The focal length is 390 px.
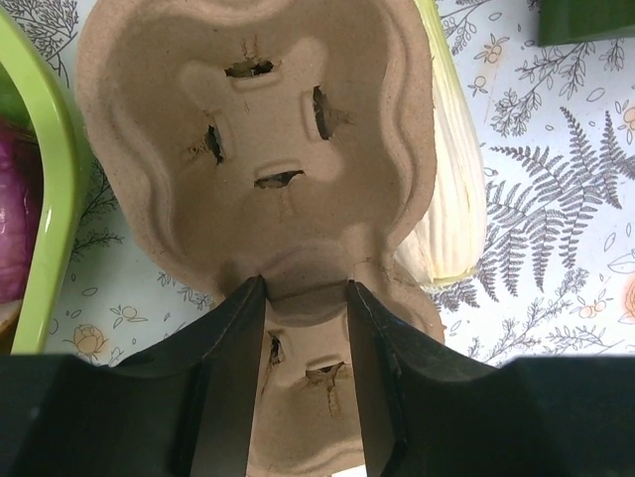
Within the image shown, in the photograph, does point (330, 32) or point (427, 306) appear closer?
point (330, 32)

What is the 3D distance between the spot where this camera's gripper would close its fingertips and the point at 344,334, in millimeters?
29

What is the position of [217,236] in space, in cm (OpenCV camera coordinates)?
(-3.5, -0.2, 14.6)

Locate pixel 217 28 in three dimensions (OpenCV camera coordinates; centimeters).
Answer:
(-2.6, -6.1, 11.1)

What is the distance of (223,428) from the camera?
0.079 metres

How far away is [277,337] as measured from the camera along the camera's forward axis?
0.158m

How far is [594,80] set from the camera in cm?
20.8

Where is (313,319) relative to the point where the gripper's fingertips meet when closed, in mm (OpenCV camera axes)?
(3, 11, -1)

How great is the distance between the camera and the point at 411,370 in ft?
0.213

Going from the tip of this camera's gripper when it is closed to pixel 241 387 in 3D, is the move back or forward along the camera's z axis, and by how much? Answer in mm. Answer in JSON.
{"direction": "back", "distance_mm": 52}

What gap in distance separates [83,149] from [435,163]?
0.116 meters

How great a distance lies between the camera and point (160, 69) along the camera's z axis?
115mm

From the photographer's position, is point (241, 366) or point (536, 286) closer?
point (241, 366)

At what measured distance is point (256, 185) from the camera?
158 millimetres

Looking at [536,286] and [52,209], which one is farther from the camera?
[536,286]

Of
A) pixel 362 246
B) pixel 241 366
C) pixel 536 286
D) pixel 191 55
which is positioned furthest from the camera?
pixel 536 286

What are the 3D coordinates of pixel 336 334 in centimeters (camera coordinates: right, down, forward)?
(1.1, 3.8, 16.1)

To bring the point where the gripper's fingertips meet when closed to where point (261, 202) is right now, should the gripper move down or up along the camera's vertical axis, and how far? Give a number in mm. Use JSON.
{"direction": "up", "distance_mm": 34}

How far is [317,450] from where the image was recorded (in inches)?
7.19

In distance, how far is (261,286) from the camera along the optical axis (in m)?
0.138

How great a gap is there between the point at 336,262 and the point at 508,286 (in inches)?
6.03

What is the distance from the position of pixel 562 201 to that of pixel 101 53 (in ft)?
0.795

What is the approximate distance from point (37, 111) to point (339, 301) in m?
0.115

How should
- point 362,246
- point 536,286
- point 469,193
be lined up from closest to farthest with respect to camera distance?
point 362,246 → point 469,193 → point 536,286

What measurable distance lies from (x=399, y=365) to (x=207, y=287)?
92mm

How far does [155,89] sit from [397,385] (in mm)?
106

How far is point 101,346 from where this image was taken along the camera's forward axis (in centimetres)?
22.4
